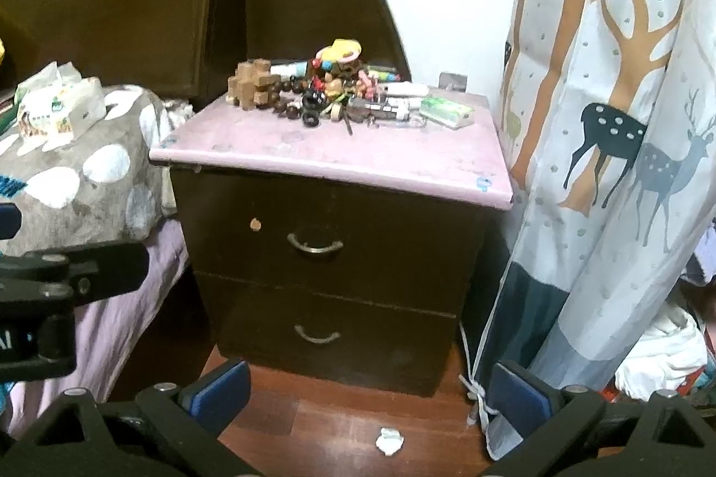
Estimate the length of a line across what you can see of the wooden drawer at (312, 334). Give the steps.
Actual span ≈ 43.1 cm
Opposite edges: (209, 317), (446, 358)
Span in the image = √((446 − 209)² + (358 − 317)²) = 241 px
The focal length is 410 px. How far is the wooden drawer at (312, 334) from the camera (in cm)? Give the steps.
Distance from the camera = focal length × actual span ÷ span in the image = 410 × 43.1 ÷ 241 = 73.3 cm
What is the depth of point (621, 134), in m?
0.350
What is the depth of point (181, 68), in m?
0.584
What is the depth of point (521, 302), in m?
0.532
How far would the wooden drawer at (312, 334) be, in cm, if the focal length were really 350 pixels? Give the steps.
Distance from the camera = focal length × actual span ÷ span in the image = 350 × 43.1 ÷ 241 = 62.6 cm
